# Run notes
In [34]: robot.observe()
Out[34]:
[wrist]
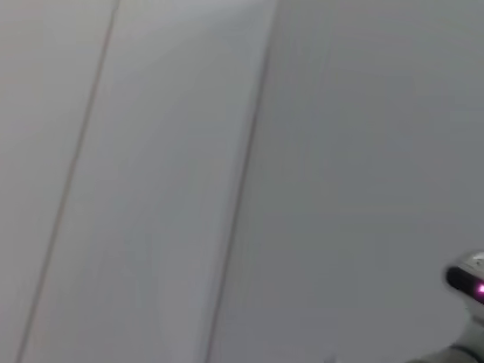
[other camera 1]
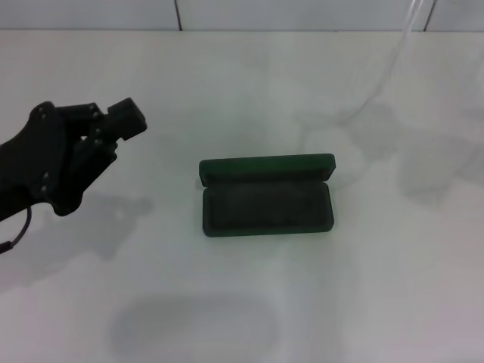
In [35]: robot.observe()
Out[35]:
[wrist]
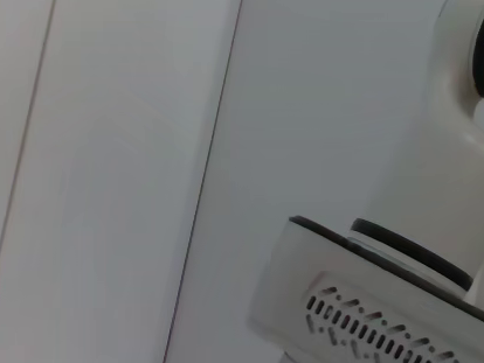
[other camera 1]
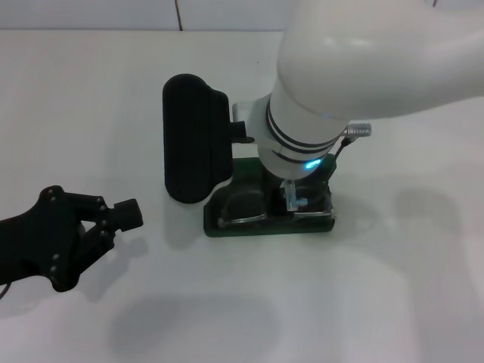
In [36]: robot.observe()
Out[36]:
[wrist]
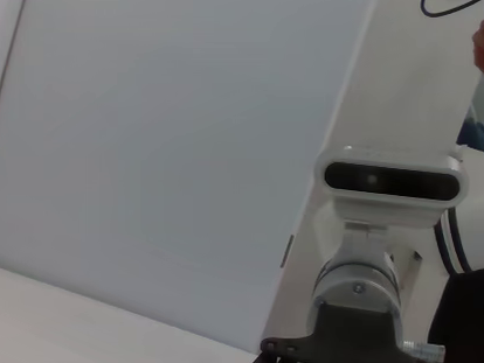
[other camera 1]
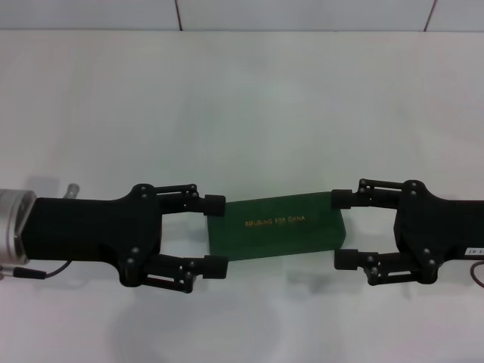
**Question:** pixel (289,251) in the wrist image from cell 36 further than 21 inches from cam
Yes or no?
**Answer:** yes

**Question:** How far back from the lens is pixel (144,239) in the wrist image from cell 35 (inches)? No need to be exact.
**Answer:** about 35 inches

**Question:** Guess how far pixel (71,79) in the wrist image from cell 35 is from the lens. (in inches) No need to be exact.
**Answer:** about 28 inches

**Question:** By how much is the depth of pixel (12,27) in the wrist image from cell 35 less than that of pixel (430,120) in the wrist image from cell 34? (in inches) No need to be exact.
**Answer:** 15 inches

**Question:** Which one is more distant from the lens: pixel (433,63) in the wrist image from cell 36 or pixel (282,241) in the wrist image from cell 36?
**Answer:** pixel (433,63) in the wrist image from cell 36

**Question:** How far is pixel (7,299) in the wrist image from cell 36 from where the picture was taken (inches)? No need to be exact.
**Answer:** about 31 inches

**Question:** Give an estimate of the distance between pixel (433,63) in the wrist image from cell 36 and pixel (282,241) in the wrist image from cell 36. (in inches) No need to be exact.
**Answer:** about 42 inches

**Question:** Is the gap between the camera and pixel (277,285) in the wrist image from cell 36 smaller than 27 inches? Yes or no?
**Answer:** no

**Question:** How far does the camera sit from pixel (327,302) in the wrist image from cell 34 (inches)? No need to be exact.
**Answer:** about 38 inches

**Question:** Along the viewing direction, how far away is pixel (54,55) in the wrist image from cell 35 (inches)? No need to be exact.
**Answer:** about 27 inches

